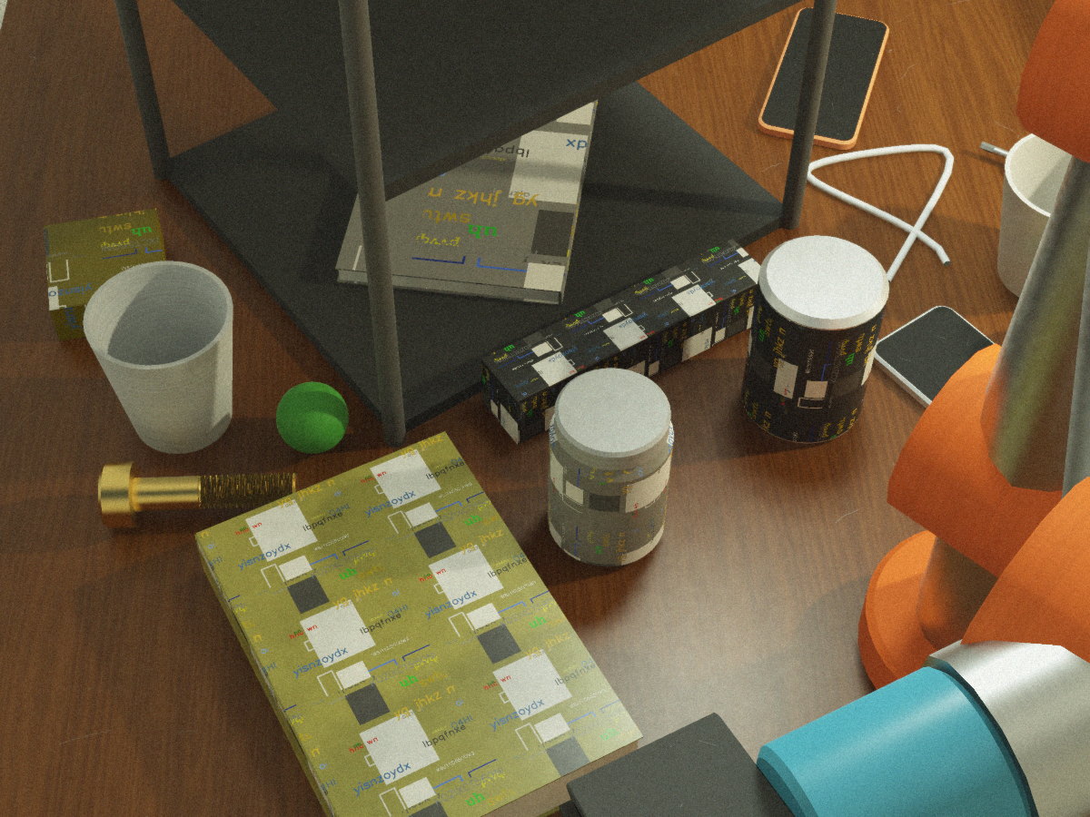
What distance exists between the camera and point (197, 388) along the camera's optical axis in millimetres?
969

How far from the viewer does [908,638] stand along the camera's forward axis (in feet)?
2.94

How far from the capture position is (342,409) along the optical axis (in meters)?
1.00

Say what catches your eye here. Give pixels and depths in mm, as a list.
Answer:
- box [623, 336]: 1025 mm
- bolt [181, 492]: 965 mm

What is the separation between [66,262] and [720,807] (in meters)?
0.66

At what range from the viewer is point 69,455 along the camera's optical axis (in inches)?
39.99

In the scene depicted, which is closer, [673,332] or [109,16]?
[673,332]

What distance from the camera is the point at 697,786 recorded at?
0.58 metres

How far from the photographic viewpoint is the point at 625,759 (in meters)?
0.61

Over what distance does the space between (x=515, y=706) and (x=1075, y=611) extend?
0.38 meters

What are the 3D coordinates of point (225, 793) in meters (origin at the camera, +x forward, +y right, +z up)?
(0.875, -0.165, -0.199)

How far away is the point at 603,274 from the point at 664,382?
0.09 metres

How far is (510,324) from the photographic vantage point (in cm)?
107.2

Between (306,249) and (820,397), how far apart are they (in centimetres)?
35.5

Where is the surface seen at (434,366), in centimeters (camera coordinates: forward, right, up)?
(104.9, -6.8, 2.6)

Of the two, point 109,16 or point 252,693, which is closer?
point 252,693

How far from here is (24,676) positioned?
0.92 meters

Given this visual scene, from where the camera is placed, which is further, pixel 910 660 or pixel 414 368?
pixel 414 368
